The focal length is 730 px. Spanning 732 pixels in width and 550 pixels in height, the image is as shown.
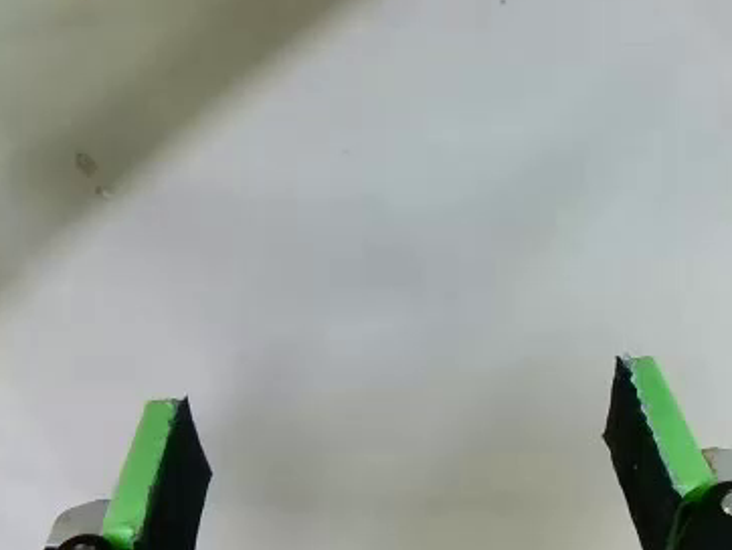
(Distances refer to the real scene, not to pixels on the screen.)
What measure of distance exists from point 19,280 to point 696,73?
0.826ft

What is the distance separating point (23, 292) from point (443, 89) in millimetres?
170

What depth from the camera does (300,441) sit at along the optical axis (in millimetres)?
243

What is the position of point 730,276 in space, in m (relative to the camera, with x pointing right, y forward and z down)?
(0.119, 0.220, 0.002)

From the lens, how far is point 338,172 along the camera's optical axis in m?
0.24

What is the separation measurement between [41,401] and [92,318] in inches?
1.59

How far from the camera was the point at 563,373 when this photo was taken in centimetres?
22.9

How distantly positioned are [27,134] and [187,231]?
7.7cm

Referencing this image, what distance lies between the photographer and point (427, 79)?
23.2cm

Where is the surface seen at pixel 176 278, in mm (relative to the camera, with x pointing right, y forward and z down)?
(-65, 247, 2)

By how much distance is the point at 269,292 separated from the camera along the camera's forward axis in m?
0.24

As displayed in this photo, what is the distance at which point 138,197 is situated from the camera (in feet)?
0.81

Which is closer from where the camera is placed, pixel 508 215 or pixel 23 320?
pixel 508 215

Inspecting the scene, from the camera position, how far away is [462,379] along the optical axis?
0.768 feet

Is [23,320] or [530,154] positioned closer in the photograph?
[530,154]

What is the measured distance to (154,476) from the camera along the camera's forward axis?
0.374 feet

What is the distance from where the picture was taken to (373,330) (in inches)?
9.36

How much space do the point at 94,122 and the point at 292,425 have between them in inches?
5.03

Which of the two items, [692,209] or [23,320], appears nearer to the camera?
[692,209]

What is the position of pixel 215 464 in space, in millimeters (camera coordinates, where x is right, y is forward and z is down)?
(-52, 247, 66)

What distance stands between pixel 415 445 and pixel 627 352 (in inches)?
2.95
